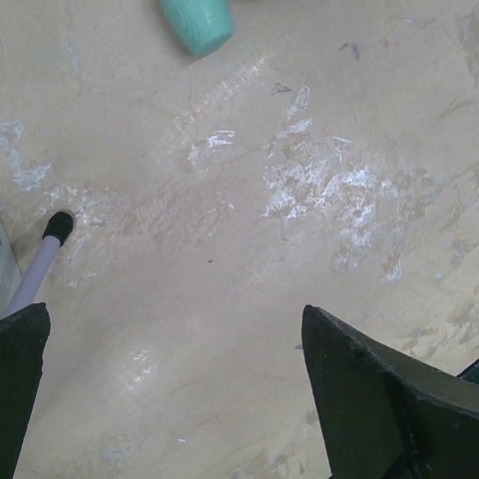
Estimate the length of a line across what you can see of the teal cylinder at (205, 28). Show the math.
True size ≈ 4.5 cm
Edge pixels: (173, 28), (234, 28)
Size in the image = 234 − 173 = 61 px
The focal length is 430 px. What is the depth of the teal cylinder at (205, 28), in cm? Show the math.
Distance from the camera = focal length × true size / size in the image = 430 × 4.5 / 61 = 31.7 cm
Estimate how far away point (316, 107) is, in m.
0.369
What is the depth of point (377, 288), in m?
0.411
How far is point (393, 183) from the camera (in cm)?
39.2
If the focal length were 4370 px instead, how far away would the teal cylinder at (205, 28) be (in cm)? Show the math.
Distance from the camera = focal length × true size / size in the image = 4370 × 4.5 / 61 = 322.4 cm
